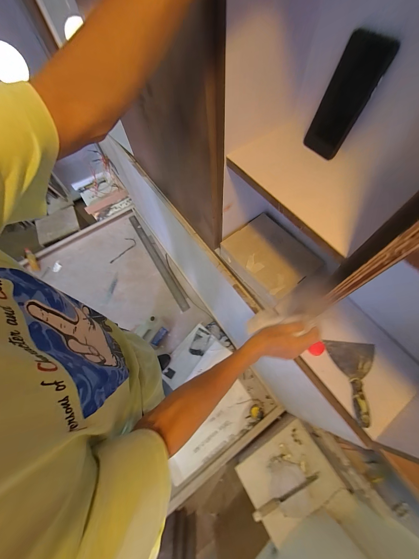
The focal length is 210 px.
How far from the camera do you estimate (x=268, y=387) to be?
1.240 m

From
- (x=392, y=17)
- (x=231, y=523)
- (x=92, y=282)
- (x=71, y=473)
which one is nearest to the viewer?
(x=71, y=473)

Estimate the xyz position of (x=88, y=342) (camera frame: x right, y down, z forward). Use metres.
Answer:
(-0.177, 0.093, 0.311)

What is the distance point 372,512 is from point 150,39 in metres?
1.388

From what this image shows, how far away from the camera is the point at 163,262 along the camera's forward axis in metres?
1.597

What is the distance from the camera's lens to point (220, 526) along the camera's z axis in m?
1.168

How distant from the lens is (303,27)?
14.58 inches

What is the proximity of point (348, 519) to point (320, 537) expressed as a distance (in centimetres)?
14.8

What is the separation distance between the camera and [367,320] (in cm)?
60.6

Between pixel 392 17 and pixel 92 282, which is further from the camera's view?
pixel 92 282

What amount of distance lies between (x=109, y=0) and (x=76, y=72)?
0.061 m

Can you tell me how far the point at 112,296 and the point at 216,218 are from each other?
3.778 feet

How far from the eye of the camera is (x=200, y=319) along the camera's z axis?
1.387m

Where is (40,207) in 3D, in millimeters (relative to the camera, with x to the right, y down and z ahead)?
(-214, -91, 267)

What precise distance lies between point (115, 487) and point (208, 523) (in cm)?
167.1

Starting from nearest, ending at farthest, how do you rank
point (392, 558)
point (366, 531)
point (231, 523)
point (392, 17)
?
point (392, 17) → point (392, 558) → point (366, 531) → point (231, 523)

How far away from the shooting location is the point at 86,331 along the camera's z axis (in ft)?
1.038

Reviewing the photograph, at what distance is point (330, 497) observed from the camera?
88.0cm

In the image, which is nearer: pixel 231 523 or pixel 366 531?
pixel 366 531

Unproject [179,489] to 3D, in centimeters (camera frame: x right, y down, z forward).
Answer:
(-14.6, 101.0, 101.6)

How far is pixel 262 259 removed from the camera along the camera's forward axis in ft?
2.151

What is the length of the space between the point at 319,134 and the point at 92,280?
1.584 m

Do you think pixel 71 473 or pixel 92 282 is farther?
pixel 92 282
